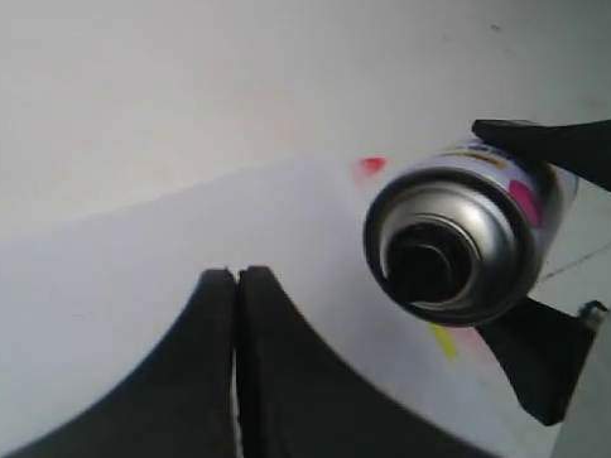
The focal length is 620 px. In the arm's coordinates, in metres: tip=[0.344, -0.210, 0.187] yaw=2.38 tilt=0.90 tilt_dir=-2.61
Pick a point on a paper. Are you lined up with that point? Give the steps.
Paper: at (82, 314)
Where the gripper would land if lowered vertically: (88, 440)
Offset right in the image ≈ -0.011 m
Offset up in the image ≈ 0.060 m
Image right, in the arm's axes = (cos(yaw), sin(yaw)) = (cos(2.38), sin(2.38)) = (-0.724, 0.690)
Image up, in the arm's axes = (-sin(yaw), cos(yaw)) = (-0.690, -0.724)
Move = offset right × image right + offset up × image up = -0.011 × (-0.724, 0.690) + 0.060 × (-0.690, -0.724) = (-0.033, -0.051) m
Goal = tip + move = (0.344, -0.210) + (-0.033, -0.051) = (0.311, -0.261) m
Length of the move = √((-0.033)² + (-0.051)²) = 0.061 m
Lined up (within 0.02 m)? 0.061 ≥ 0.02, so no
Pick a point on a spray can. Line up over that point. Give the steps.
Spray can: at (456, 237)
Where the gripper would land if lowered vertically: (88, 440)
Offset right in the image ≈ 0.099 m
Offset up in the image ≈ 0.056 m
Image right, in the arm's axes = (cos(yaw), sin(yaw)) = (cos(2.38), sin(2.38)) = (-0.724, 0.690)
Image up, in the arm's axes = (-sin(yaw), cos(yaw)) = (-0.690, -0.724)
Move = offset right × image right + offset up × image up = 0.099 × (-0.724, 0.690) + 0.056 × (-0.690, -0.724) = (-0.110, 0.028) m
Goal = tip + move = (0.344, -0.210) + (-0.110, 0.028) = (0.234, -0.182) m
Length of the move = √((-0.110)² + 0.028²) = 0.114 m
Already lined up (within 0.02 m)? 0.114 ≥ 0.02, so no
